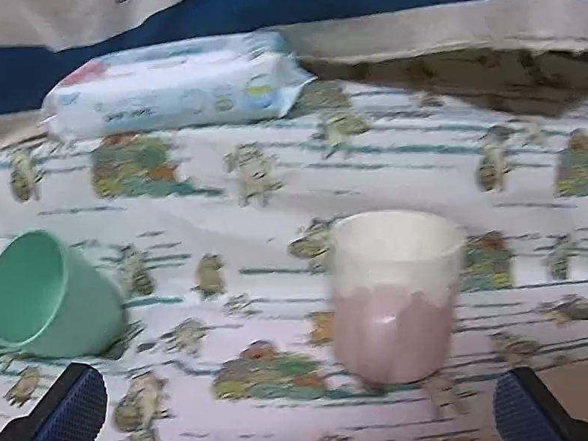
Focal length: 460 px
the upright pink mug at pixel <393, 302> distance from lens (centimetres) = 25.2
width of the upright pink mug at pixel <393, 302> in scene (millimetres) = 77
